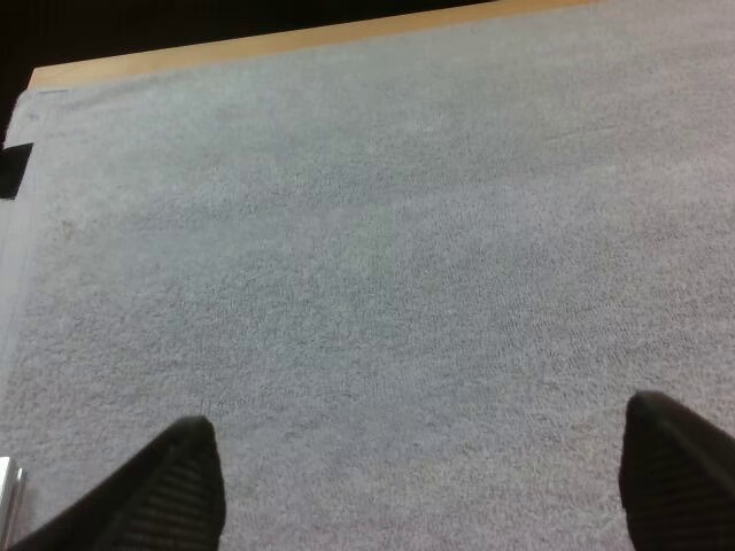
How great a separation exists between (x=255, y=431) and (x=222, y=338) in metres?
0.070

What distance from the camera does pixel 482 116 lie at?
21.37 inches

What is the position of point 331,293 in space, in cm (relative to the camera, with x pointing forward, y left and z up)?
(42.2, 3.1, -0.3)

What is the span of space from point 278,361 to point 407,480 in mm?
103

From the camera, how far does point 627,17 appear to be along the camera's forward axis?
2.070ft

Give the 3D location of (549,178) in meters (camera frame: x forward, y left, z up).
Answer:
(0.482, -0.115, 0.075)

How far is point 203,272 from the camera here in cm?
44.4

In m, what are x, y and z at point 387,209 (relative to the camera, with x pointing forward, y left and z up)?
(0.474, -0.004, 0.053)

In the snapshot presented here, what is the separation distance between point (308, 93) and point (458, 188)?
178 mm

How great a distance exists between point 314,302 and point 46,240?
201 mm

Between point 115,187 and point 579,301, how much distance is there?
337mm

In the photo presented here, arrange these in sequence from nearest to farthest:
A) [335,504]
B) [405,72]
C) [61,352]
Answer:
[335,504] < [61,352] < [405,72]

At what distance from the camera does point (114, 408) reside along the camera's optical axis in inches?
14.80

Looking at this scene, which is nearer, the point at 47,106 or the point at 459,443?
the point at 459,443

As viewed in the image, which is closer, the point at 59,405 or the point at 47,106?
the point at 59,405

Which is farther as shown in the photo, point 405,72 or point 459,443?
point 405,72

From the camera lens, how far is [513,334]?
0.388m

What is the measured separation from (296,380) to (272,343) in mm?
31

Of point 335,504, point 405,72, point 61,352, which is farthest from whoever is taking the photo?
point 405,72

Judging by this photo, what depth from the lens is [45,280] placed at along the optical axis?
1.482ft

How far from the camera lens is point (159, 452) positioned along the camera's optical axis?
0.086m

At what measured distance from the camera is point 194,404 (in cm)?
37.4

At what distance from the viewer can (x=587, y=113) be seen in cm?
53.3
